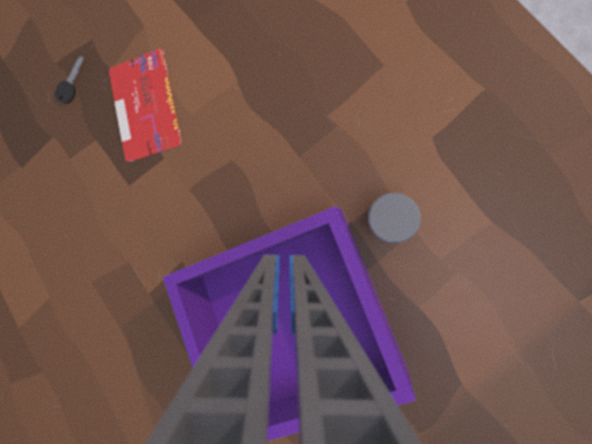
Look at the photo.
### Order the cylinder at pixel <394, 218> and the tray at pixel <323, 254> by distance to the camera: which is closest?
cylinder

### How far away does pixel <64, 63> sit from the point where this was shot in cm? Digits only.
32.3

### Estimate depth: pixel <456, 159>. Answer in cm. Digits only.
25.3

### Quick one: depth of the key at pixel <67, 86> in cm? Digits only.
31.8

### What's the depth to the card at pixel <144, 106> in cm? Digits only.
30.4

